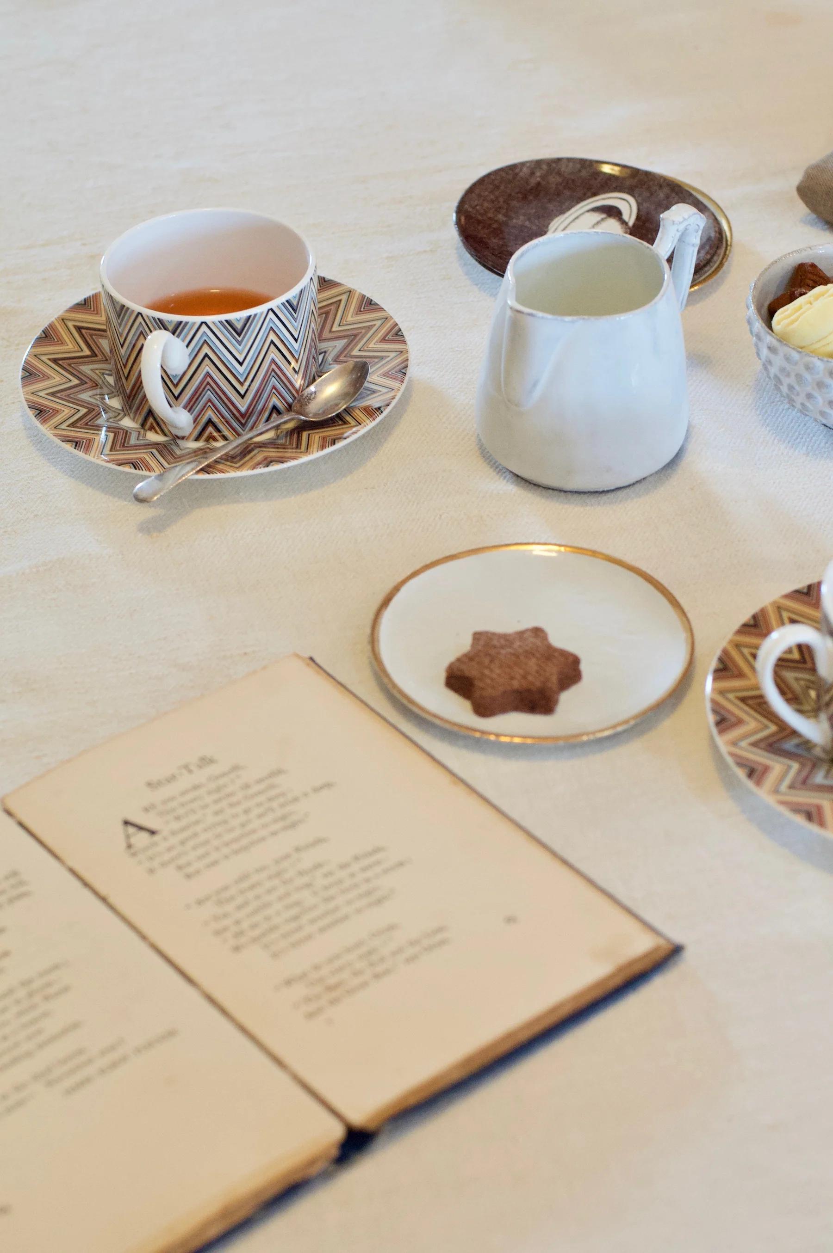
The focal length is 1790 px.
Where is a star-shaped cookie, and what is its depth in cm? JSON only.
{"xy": [512, 672], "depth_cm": 60.5}
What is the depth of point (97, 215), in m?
0.876
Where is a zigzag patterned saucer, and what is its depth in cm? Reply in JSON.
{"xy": [152, 450], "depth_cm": 70.5}
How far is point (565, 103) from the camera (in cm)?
95.4
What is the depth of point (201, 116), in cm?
96.1
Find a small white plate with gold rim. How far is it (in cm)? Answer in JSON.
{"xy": [555, 602], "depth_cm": 64.4}
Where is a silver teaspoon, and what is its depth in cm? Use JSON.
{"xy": [299, 414], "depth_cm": 71.4}
